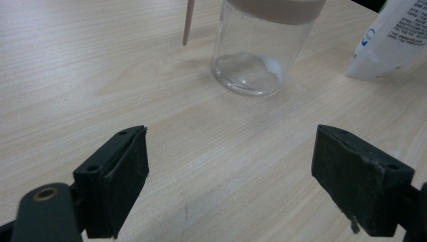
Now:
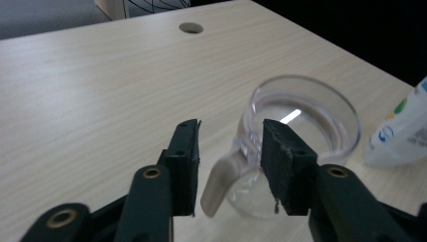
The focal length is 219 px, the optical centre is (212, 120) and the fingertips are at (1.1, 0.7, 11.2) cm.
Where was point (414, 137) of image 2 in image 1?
[394, 31]
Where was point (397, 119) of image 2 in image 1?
[379, 17]
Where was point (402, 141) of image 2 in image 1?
[382, 39]
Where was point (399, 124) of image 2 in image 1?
[380, 21]
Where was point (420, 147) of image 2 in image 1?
[400, 43]
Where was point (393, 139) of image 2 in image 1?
[374, 39]
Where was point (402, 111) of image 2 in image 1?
[384, 8]
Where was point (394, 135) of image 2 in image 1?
[375, 34]
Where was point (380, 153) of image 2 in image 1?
[361, 59]
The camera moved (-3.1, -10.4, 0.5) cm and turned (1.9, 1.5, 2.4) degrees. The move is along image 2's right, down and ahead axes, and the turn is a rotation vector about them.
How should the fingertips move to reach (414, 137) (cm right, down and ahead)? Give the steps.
In image 1: (394, 31)
Lens distortion: small
Corrected for the turn = (394, 31) rotated by (-1.9, -1.5, -2.4) degrees = (379, 34)
Shift in y = 34 - 137 = -103 px
Pixels from centre = 34 - 120 = -86 px
Depth = (focal length × move down - pixels from centre × move ahead) / shift = (219 × (-10.4) - (-86) × 0.5) / (-103) = (-2277.6 - (-43)) / (-103) = -2234.6 / (-103) = 21.7 cm
Right of the camera ≈ 20.3 cm
Down from the camera ≈ 1.7 cm
From the fingertips = (right, down, depth) - fingertips = (20.3, 1.7, 21.7) - (1.1, 0.7, 11.2) = (19.2, 1.0, 10.5) cm
Between the fingers? no
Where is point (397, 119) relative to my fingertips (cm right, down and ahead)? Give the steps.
In image 1: (379, 17)
Lens distortion: small
Corrected for the turn = (379, 17) rotated by (-1.9, -1.5, -2.4) degrees = (364, 21)
Shift in y = 21 - 119 = -98 px
Pixels from centre = 21 - 120 = -99 px
Depth = (focal length × move down - pixels from centre × move ahead) / shift = (219 × (-10.4) - (-99) × 0.5) / (-98) = (-2277.6 - (-49.5)) / (-98) = -2228.1 / (-98) = 22.7 cm
Right of the camera ≈ 19.4 cm
Down from the camera ≈ -0.1 cm
From the fingertips = (right, down, depth) - fingertips = (19.4, -0.1, 22.7) - (1.1, 0.7, 11.2) = (18.3, -0.8, 11.5) cm
Between the fingers? no
